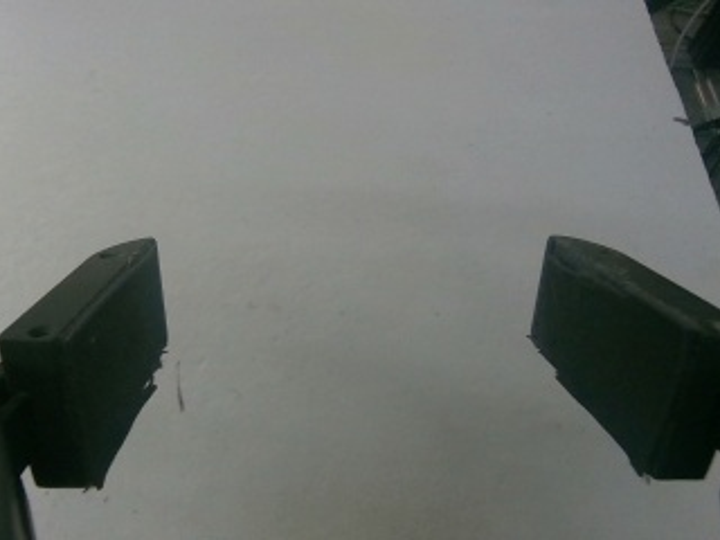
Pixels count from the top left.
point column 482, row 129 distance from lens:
19 cm
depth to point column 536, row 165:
18 cm
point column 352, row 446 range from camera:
13 cm
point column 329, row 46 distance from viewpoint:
22 cm
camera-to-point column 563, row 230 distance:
17 cm
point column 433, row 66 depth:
21 cm
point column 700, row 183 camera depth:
18 cm
